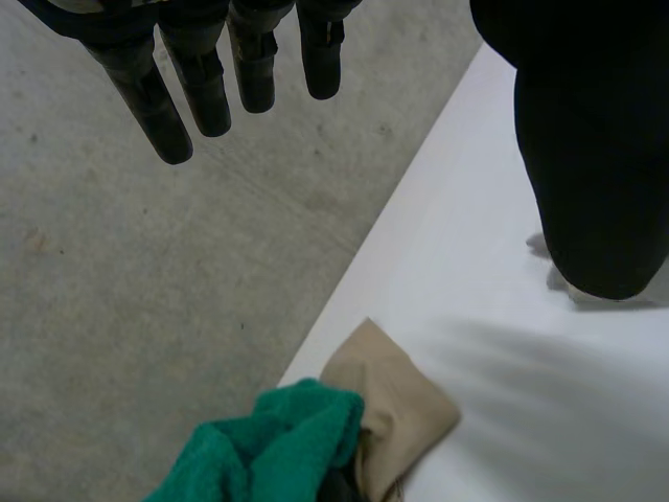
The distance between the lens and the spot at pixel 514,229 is 36.0 cm.
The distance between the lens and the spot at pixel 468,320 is 34.1 cm.
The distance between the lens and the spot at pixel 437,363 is 34.2 cm.
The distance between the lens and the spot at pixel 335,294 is 68.8 cm.
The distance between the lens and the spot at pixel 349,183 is 71.6 cm.
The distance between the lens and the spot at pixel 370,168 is 72.9 cm.
